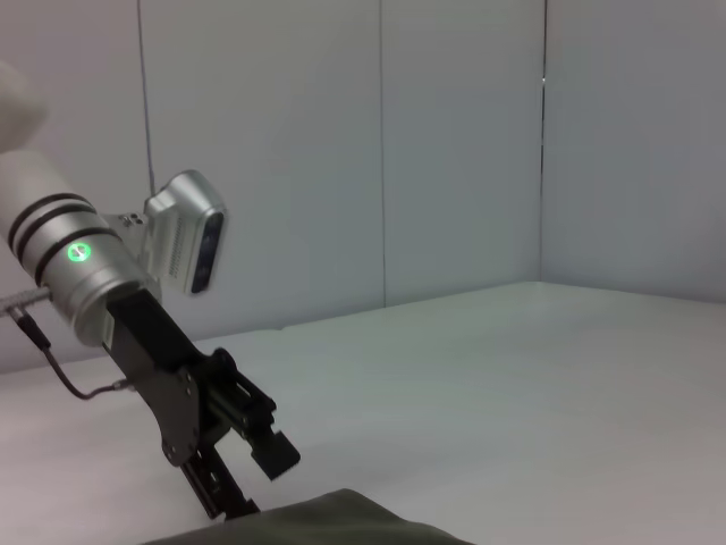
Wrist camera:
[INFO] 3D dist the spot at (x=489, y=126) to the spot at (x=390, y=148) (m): 0.231
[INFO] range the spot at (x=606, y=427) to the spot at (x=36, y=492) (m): 0.442
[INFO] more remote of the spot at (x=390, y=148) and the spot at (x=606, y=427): spot at (x=390, y=148)
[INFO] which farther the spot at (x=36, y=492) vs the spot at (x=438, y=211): spot at (x=438, y=211)
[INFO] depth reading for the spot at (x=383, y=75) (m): 1.101
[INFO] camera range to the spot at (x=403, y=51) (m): 1.119
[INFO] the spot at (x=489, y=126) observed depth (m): 1.254
